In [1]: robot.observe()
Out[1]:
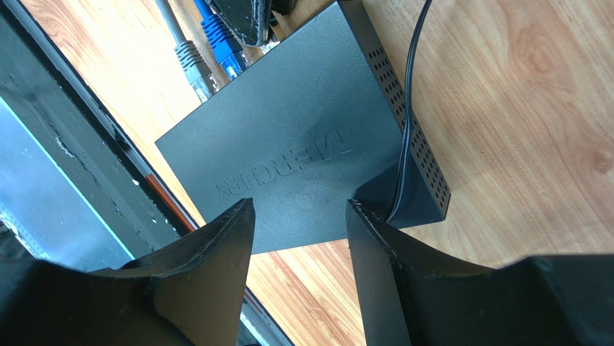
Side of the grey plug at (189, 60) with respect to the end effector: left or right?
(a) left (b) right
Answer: (a)
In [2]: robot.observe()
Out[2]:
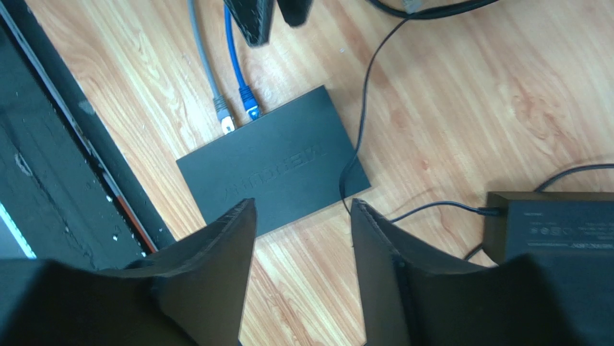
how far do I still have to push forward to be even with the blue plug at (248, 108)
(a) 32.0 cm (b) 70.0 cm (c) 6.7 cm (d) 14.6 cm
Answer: (d)
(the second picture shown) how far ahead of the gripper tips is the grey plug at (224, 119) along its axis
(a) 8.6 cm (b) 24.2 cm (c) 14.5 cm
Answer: (c)
